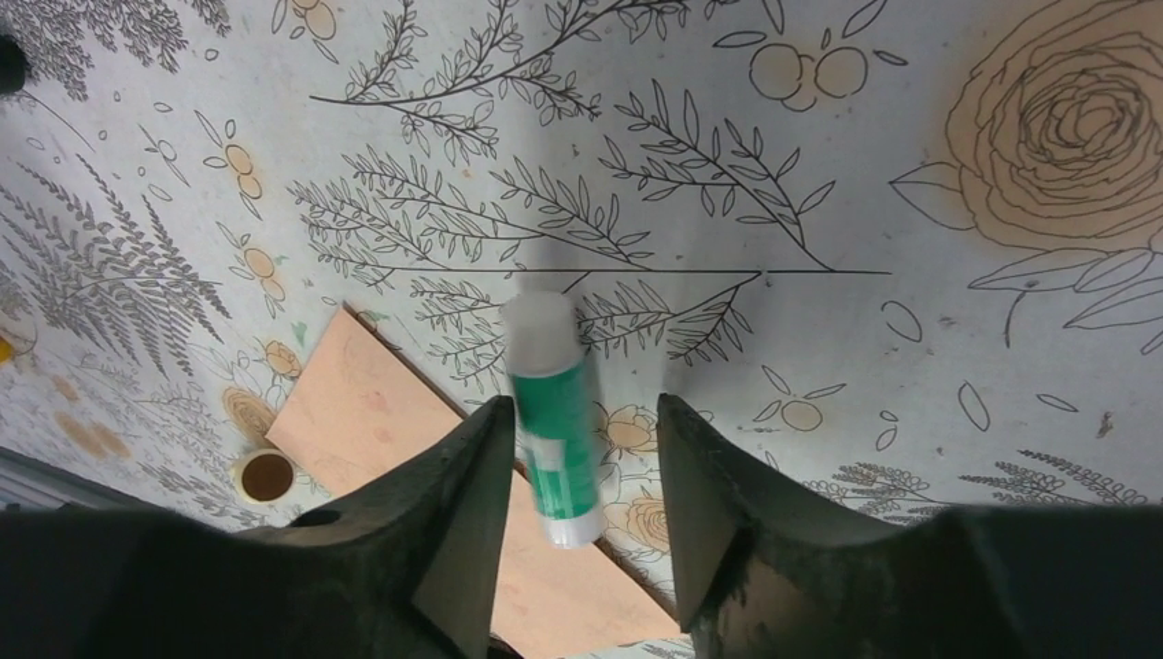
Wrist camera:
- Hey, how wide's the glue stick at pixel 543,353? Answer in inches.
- 0.7 inches
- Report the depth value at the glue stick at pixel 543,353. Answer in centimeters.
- 14.4 centimeters
